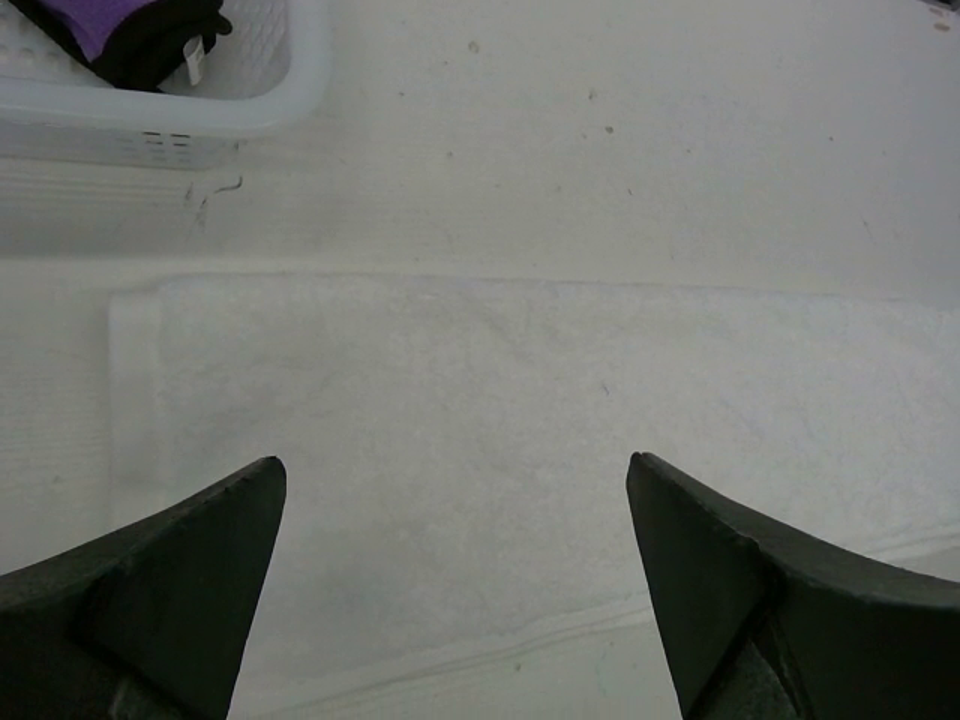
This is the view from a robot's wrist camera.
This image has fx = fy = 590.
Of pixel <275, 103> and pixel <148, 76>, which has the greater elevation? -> pixel <275, 103>
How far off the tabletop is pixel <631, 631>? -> 0 mm
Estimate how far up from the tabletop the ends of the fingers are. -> 161 mm
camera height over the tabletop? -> 302 mm
